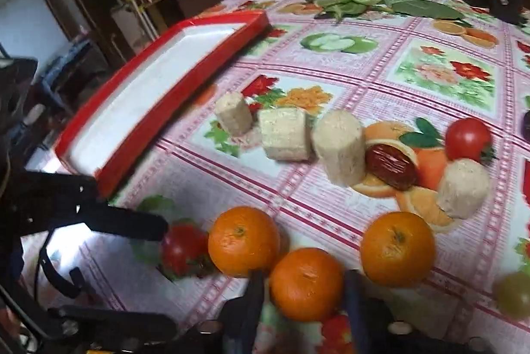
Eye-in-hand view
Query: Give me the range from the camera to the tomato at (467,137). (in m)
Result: 0.125 m
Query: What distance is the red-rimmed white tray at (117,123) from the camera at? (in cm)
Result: 26.2 cm
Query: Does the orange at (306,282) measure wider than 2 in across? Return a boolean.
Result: false
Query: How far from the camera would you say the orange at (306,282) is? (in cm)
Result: 10.5 cm
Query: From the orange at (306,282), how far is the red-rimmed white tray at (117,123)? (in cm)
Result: 31.1 cm
